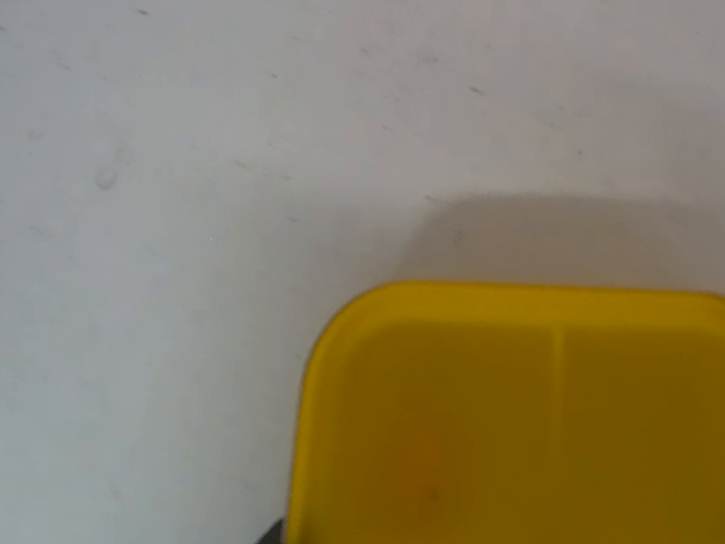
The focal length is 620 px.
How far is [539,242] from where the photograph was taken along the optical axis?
0.341ft

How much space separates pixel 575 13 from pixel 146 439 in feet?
0.325

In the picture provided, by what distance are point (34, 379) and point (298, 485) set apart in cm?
5.6

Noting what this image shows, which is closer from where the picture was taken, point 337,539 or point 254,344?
point 337,539

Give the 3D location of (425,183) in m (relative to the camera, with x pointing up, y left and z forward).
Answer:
(0.014, -0.011, 0.109)

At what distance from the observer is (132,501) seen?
119 mm

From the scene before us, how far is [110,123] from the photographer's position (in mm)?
123

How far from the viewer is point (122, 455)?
0.392ft

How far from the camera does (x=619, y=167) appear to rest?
10.1cm

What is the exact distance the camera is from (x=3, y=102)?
127 mm

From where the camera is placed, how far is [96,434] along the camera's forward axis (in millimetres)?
121

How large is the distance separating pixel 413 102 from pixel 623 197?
1.60 inches

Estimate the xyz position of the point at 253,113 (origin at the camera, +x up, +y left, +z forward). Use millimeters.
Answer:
(26, 18, 117)

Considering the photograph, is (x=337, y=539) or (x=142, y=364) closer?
(x=337, y=539)

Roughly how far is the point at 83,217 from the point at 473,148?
6.7 cm

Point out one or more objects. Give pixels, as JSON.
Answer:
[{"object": "orange-yellow pillbox", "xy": [544, 458]}]

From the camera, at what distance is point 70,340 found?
12.2cm

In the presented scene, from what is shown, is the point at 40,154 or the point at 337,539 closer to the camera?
the point at 337,539
